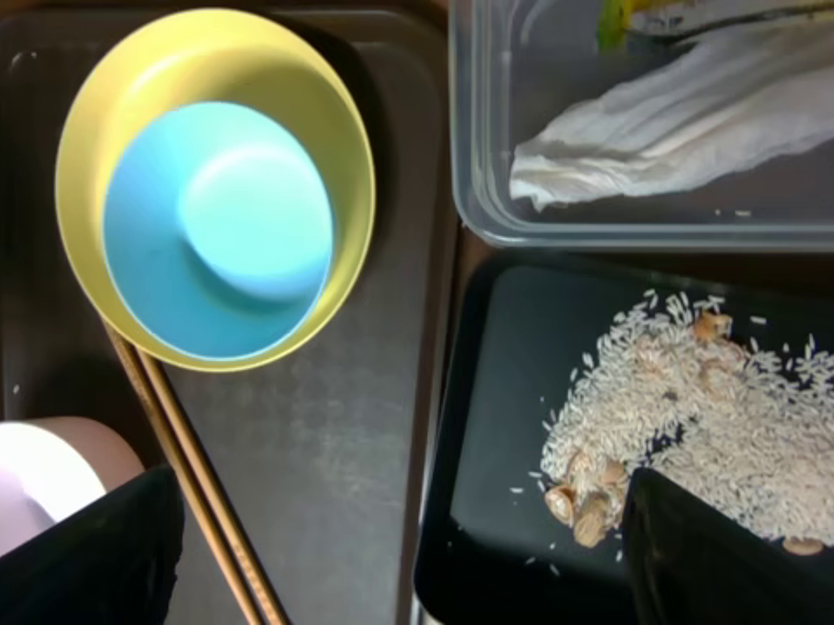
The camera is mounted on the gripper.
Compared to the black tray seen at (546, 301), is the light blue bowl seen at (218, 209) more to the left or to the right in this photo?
left
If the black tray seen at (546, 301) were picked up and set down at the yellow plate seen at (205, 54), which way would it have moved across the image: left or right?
left
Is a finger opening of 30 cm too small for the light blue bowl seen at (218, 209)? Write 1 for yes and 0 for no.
0
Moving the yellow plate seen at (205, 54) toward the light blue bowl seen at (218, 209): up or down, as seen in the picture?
down
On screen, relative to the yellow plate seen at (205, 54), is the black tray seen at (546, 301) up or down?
down
